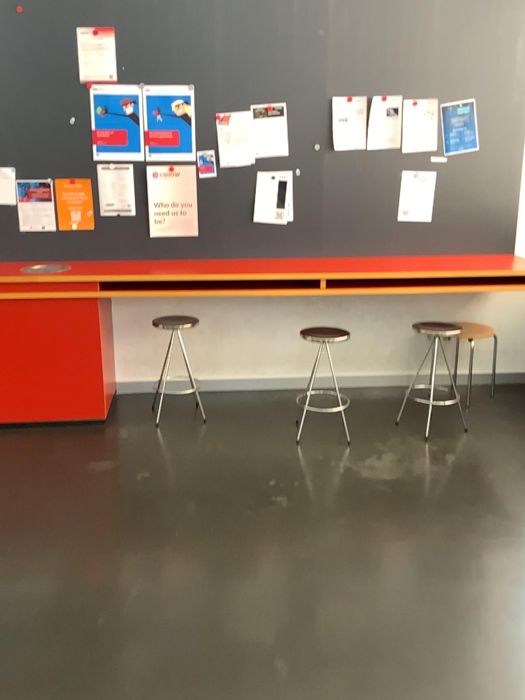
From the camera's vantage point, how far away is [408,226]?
14.6 ft

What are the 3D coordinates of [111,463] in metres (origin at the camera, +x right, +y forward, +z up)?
(-0.77, 3.66, -0.58)

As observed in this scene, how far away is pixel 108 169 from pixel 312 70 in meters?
1.35

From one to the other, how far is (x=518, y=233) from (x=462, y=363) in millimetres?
930

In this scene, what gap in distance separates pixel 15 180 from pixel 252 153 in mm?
1423

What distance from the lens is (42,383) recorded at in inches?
159

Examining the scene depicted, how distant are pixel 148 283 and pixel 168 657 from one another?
7.23 ft

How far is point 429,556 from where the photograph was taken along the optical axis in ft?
9.34

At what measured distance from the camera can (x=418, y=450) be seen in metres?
3.84

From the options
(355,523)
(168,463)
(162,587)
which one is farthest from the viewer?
(168,463)

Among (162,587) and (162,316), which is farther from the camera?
(162,316)

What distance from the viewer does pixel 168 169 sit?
4235mm

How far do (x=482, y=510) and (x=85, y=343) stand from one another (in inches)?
88.8

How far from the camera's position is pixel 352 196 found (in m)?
4.38

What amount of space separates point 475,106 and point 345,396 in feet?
6.47

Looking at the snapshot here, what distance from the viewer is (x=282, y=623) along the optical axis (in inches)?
96.9

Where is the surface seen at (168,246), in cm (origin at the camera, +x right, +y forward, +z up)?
(-58, 433, 63)

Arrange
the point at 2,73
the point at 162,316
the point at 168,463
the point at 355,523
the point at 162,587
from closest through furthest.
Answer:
the point at 162,587
the point at 355,523
the point at 168,463
the point at 2,73
the point at 162,316

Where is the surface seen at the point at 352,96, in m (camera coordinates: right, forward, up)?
(0.54, 4.21, 1.52)

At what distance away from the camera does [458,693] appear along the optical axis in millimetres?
2153

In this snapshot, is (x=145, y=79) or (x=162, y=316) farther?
(x=162, y=316)

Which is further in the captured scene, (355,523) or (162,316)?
(162,316)

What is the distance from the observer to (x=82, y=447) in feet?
12.7
